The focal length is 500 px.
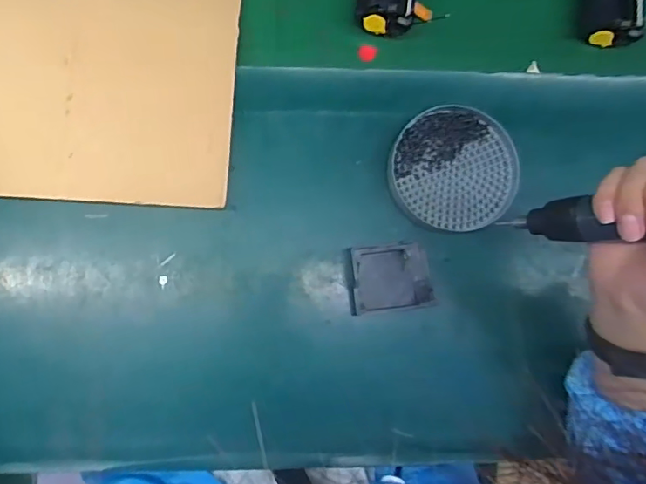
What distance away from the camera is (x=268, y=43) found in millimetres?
477

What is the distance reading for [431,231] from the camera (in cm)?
45.8

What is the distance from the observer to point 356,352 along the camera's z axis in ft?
1.458

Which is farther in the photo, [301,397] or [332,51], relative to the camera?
[332,51]

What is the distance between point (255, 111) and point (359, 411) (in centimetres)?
28.6

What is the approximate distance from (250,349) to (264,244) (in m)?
0.094

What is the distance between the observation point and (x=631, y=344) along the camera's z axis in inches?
14.42

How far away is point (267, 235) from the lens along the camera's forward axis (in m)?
0.445

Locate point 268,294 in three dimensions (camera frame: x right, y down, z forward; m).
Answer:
(-0.049, 0.047, 0.443)

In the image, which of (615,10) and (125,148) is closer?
(125,148)

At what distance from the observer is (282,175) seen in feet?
1.488

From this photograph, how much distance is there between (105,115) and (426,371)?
364 mm

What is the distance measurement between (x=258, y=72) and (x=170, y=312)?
0.771ft

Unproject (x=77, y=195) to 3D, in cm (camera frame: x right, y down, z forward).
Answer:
(-21.5, -4.1, 42.1)

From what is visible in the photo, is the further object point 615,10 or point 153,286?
point 615,10

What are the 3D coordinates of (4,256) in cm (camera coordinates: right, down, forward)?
(-27.8, 1.3, 41.5)

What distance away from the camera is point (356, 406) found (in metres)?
0.442

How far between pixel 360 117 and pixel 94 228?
0.261m

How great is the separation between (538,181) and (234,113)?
0.279 meters

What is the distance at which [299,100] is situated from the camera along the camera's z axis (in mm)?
468

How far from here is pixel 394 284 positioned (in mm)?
454
